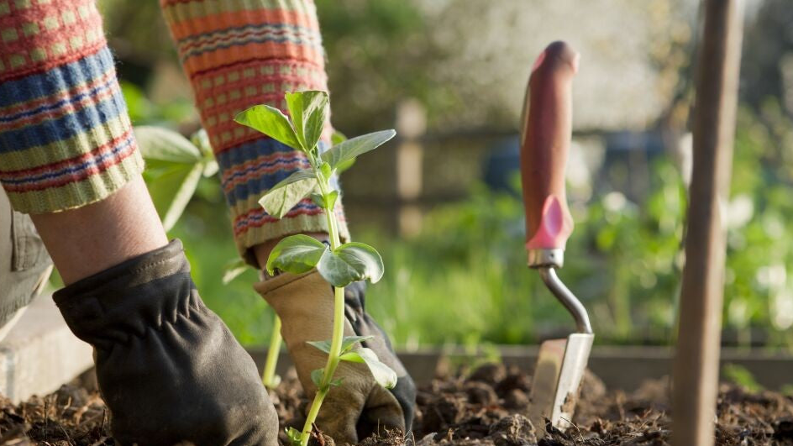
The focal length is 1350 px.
What depth would a depth sensor at the camera report for the point at x=198, y=43? A rough figure will do. Say it as you would aloud.
=> nine hundred fifty-two millimetres
Depth to the young broad bean plant seen at x=311, y=249, please. A rough figure will do. Say it as you would aloud.
=> seven hundred ninety-eight millimetres
How much is the distance from the gardening glove seen at x=170, y=361 to the young broad bean plant seen at x=311, y=249? A rough figure will do. Say it as you would aloud.
=> one hundred six millimetres
Report the depth value at the gardening glove seen at x=170, y=361. A rough figure will do. Say it as you would aloud.
=> seven hundred seventy-one millimetres
